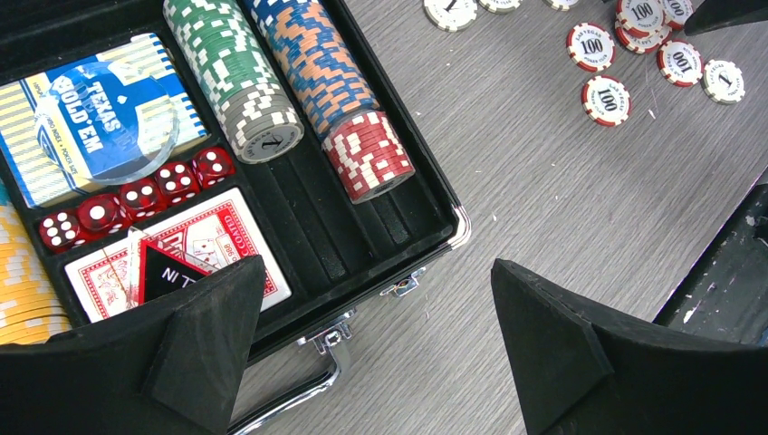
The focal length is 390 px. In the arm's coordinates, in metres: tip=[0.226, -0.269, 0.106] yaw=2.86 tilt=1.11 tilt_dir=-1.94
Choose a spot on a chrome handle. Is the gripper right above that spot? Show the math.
Chrome handle: at (329, 337)
Where the gripper would land: (361, 277)
Gap right in the image ≈ -0.014 m
Gap up in the image ≈ -0.030 m
Image right, in the arm's axes = (cos(yaw), sin(yaw)) = (cos(2.86), sin(2.86)) = (-0.961, 0.278)
Image up, in the arm's axes = (-sin(yaw), cos(yaw)) = (-0.278, -0.961)
Move = gap right × image right + gap up × image up = -0.014 × (-0.961, 0.278) + (-0.030) × (-0.278, -0.961) = (0.022, 0.025) m
New position = tip + move = (0.226, -0.269) + (0.022, 0.025) = (0.248, -0.244) m
Length of the move = √(0.022² + 0.025²) = 0.033 m
Lined up (within 0.02 m)? 0.033 ≥ 0.02, so no
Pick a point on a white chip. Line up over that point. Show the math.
White chip: at (590, 44)
Where the gripper would land: (361, 277)
Gap right in the image ≈ 0.178 m
Gap up in the image ≈ 0.180 m
Image right, in the arm's axes = (cos(yaw), sin(yaw)) = (cos(2.86), sin(2.86)) = (-0.961, 0.278)
Image up, in the arm's axes = (-sin(yaw), cos(yaw)) = (-0.278, -0.961)
Move = gap right × image right + gap up × image up = 0.178 × (-0.961, 0.278) + 0.180 × (-0.278, -0.961) = (-0.221, -0.123) m
New position = tip + move = (0.226, -0.269) + (-0.221, -0.123) = (0.005, -0.392) m
Length of the move = √((-0.221)² + (-0.123)²) = 0.253 m
Already lined up (within 0.02 m)? 0.253 ≥ 0.02, so no
